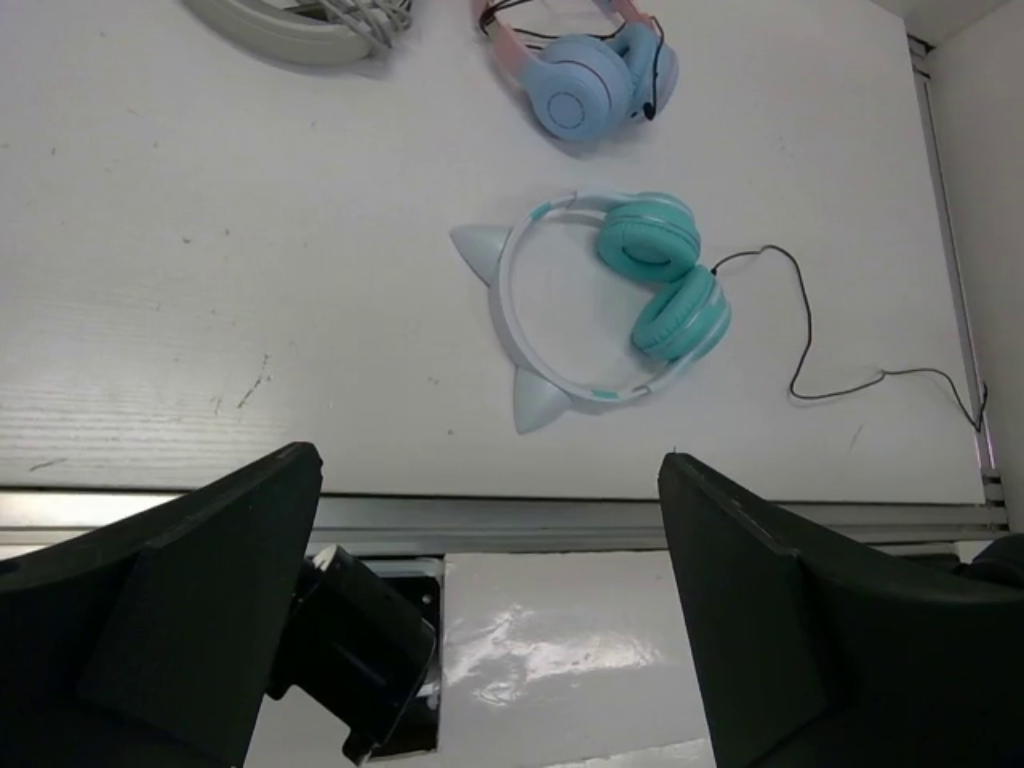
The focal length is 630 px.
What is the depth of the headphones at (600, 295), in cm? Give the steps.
Real span ≈ 18.0 cm
Opposite edges: (497, 330), (697, 263)
Span in pixels = √((697 - 497)² + (330 - 263)²) = 211 px
Depth = focal length · real span / span in pixels = 630 · 18.0 / 211 = 53.7 cm
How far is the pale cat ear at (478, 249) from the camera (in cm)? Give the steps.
Real span ≈ 4.1 cm
Opposite edges: (453, 240), (500, 257)
Span in pixels = √((500 - 453)² + (257 - 240)²) = 50 px
Depth = focal length · real span / span in pixels = 630 · 4.1 / 50 = 51.7 cm
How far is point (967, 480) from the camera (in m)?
0.747
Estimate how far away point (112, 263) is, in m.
0.388
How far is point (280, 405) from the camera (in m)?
0.417
